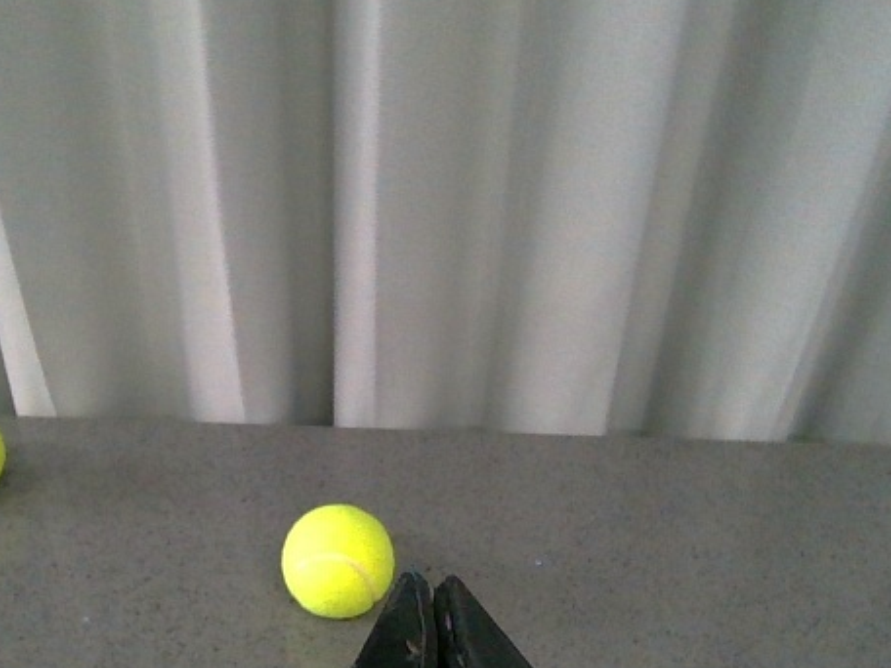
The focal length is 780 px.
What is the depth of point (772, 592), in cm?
51.0
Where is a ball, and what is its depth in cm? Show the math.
Location: (337, 549)
Edge pixels: (338, 504), (338, 618)
Size in the image = 618 - 504 = 114 px
Actual size ≈ 6.7 cm
Distance from the camera = focal length · actual size / size in the image = 780 · 6.7 / 114 = 45.8 cm
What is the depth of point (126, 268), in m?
0.646
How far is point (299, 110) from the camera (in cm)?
56.4
